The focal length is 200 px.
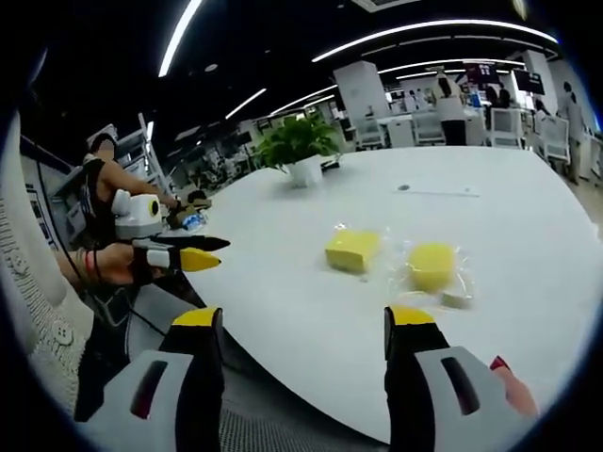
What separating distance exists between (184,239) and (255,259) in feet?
0.83

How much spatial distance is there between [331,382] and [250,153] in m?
6.03

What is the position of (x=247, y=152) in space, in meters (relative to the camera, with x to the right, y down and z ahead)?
(-1.658, -2.115, 5.499)

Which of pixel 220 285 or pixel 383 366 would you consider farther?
pixel 220 285

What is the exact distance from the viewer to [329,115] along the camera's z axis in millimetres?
5099

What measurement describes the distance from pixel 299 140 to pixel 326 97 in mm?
5318

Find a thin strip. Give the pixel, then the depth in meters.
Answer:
[443, 194], 0.457 meters

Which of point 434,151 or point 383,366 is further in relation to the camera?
point 434,151

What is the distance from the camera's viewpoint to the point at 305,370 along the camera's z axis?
0.21 meters

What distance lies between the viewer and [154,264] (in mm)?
197

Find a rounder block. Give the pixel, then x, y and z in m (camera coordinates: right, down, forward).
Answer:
(434, 266), at (0.196, 0.064, 0.245)

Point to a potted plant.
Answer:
(300, 151)

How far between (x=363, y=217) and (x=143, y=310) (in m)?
0.53

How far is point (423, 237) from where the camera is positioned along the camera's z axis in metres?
0.35

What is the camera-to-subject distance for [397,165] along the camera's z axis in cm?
77.6

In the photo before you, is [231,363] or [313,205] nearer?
[231,363]

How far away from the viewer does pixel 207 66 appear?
7.831 ft

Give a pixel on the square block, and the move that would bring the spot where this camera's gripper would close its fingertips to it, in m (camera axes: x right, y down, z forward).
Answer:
(353, 250), offset (0.080, -0.007, 0.220)

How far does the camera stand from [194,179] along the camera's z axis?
16.907 feet

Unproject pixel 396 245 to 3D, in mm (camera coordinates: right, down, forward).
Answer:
(189, 45, 371)

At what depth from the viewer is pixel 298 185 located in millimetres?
924
